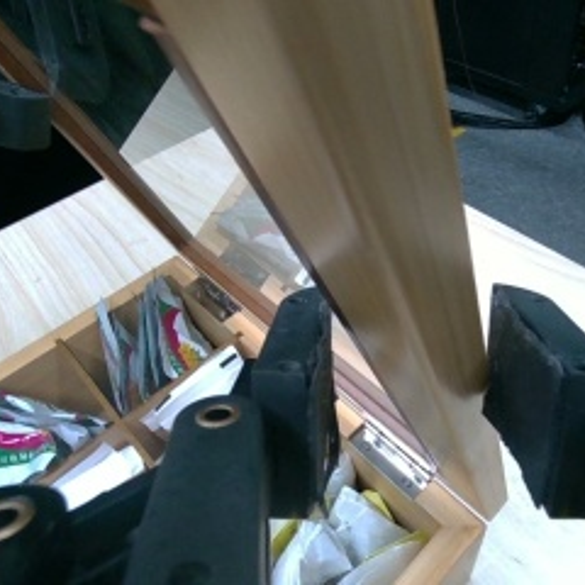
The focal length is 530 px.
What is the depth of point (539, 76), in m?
1.554
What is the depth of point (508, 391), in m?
0.093
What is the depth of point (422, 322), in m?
0.079
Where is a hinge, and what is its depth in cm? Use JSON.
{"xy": [379, 449], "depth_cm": 23.0}
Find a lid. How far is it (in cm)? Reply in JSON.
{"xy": [310, 74], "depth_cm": 4.8}
